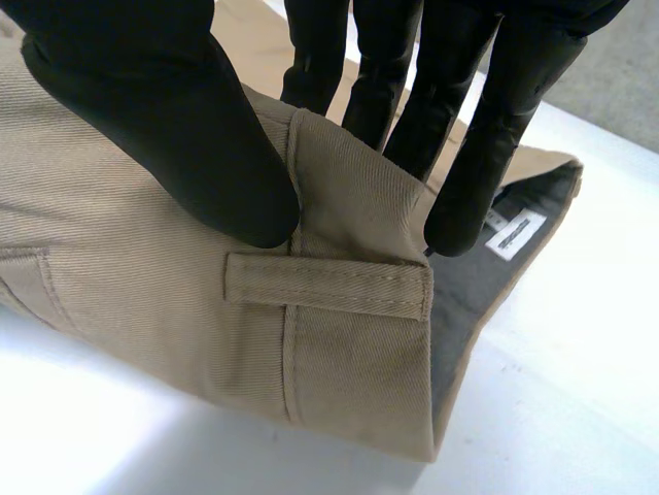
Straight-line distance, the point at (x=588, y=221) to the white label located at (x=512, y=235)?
Approximately 4.2 in
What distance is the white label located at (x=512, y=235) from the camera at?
Approximately 10.2 in
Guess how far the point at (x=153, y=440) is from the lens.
Approximately 5.2 in
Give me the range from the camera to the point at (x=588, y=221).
Approximately 12.6 in
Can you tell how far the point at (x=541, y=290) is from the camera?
Approximately 9.3 in
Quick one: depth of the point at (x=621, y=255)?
Approximately 11.5 in
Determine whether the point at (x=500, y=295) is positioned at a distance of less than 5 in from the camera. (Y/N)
N
